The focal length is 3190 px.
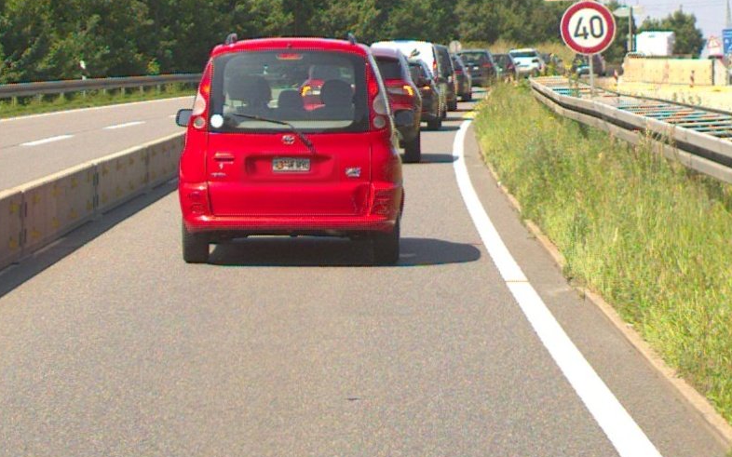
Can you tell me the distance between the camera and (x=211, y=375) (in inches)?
605

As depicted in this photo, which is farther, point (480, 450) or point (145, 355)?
point (145, 355)

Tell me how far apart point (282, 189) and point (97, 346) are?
6035 mm

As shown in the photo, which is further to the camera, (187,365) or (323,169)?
(323,169)

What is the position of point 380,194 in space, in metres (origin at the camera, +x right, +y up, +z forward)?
(0.10, 0.24, 22.73)

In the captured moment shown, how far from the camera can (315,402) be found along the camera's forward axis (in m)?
14.2

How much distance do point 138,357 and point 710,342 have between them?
2928 millimetres

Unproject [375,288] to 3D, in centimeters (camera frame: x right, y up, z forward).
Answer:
(7, -39, 2119)

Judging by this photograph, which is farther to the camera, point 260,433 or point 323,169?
point 323,169

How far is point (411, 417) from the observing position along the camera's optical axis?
13.7 meters

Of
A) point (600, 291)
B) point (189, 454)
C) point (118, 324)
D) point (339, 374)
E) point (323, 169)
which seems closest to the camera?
point (189, 454)

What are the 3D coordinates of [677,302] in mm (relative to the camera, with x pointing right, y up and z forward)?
(1650, -390, 16967)

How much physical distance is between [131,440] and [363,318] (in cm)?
595

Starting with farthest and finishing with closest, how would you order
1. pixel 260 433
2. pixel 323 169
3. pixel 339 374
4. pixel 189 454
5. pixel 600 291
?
pixel 323 169, pixel 600 291, pixel 339 374, pixel 260 433, pixel 189 454

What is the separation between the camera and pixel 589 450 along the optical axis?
12.5 meters

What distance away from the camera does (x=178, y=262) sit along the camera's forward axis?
23415 mm

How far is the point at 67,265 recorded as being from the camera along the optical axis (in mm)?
23140

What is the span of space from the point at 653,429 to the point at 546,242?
12.8 m

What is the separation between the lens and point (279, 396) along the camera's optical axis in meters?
14.4

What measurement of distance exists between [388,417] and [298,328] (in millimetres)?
4471

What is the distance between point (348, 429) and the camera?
520 inches

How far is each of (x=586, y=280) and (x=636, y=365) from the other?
612cm

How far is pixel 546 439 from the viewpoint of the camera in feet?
42.0
